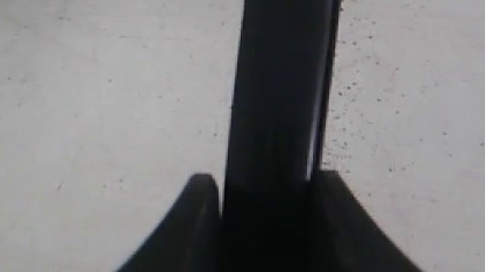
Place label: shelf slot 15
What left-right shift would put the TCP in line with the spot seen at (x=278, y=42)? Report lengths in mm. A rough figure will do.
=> right: 3
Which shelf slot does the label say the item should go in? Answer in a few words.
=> Slot 15
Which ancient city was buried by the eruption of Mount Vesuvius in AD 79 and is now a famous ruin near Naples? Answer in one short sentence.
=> The city was Pompeii.
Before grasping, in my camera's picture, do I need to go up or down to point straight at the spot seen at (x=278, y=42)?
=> up
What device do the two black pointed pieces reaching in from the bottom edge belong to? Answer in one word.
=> Gripper
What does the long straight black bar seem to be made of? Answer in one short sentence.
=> It seems to be smooth plastic or coated metal, though the photo doesn't make it certain.
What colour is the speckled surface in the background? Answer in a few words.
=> Pale grey or off-white
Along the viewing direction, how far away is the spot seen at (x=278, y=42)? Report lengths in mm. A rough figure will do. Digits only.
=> 107
